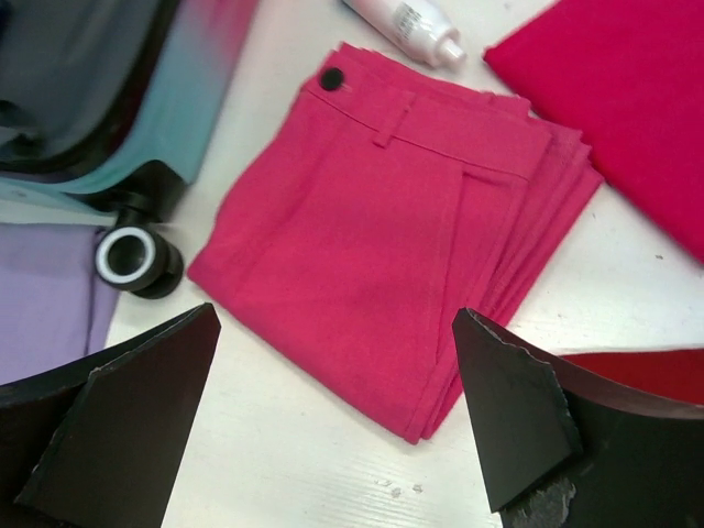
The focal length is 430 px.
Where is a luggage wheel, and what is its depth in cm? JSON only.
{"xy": [138, 263], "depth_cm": 33.3}
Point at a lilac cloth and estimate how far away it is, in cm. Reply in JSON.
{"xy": [57, 308], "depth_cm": 37.6}
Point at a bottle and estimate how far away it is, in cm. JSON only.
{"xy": [414, 24], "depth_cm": 35.3}
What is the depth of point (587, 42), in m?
0.35
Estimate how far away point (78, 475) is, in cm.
7.6
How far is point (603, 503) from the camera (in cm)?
6.8
